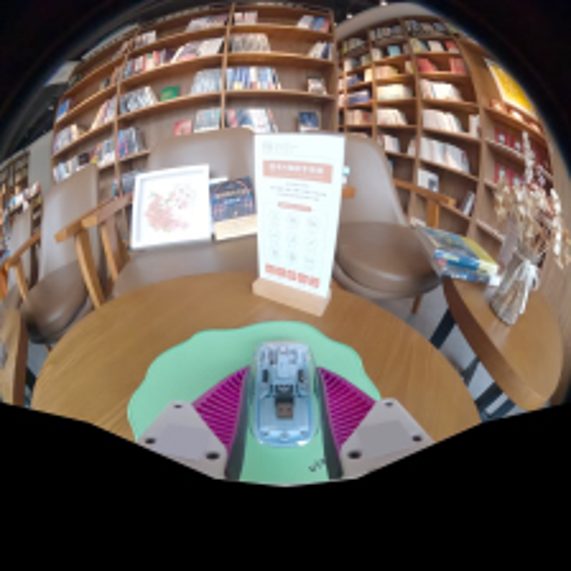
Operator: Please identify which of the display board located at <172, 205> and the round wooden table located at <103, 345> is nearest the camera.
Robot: round wooden table
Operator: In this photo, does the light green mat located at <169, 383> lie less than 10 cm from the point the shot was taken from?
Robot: No
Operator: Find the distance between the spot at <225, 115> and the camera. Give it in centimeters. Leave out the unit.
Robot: 123.1
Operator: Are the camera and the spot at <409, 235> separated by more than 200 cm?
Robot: No
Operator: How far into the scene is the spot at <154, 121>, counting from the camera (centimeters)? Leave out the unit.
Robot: 121.1
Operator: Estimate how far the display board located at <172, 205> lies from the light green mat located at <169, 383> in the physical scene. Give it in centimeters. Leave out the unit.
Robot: 67.1
